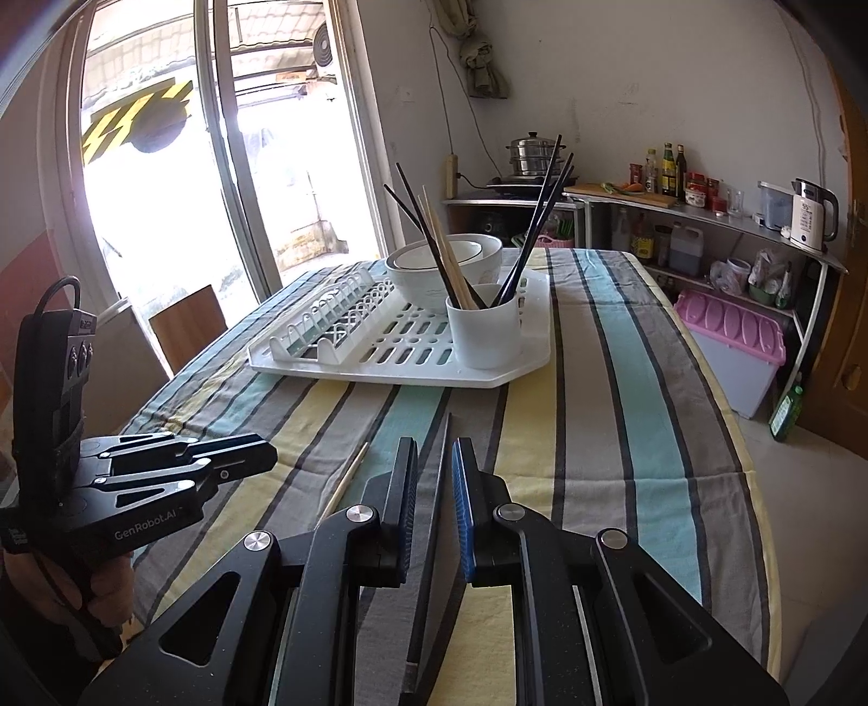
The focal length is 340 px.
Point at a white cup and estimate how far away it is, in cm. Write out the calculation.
Position in the image: (486, 336)
Edge pixels: (451, 336), (520, 329)
Size in pixels = √((520 − 451)² + (336 − 329)²) = 69 px
Actual size ≈ 6.4 cm
Depth = focal length × actual size ÷ size in pixels = 340 × 6.4 ÷ 69 = 31.5 cm
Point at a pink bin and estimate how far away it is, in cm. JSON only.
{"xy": [715, 322], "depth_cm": 93.7}
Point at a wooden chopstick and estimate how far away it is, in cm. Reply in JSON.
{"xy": [353, 461], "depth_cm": 25.4}
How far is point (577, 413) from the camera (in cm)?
26.1
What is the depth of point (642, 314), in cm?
36.6
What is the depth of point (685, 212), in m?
0.83
